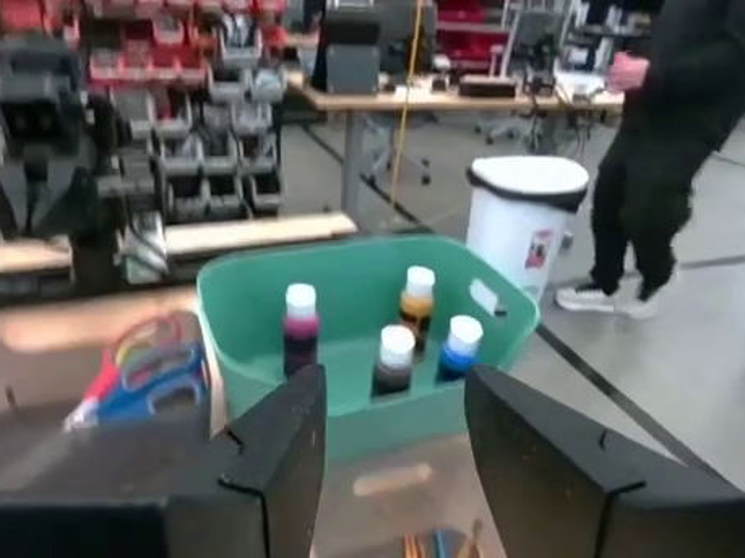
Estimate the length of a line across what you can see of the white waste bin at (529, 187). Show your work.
Actual span ≈ 37.3 cm
Edge pixels: (473, 195), (564, 234)
Apparent span = √((564 - 473)² + (234 - 195)²) = 99 px
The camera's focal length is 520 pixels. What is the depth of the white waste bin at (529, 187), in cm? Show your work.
Depth = focal length · actual span / apparent span = 520 · 37.3 / 99 = 195.9 cm
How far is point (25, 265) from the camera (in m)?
0.650
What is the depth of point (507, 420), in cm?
8.2
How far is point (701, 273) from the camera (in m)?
2.627
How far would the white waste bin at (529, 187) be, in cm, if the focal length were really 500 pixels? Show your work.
Depth = focal length · actual span / apparent span = 500 · 37.3 / 99 = 188.4 cm
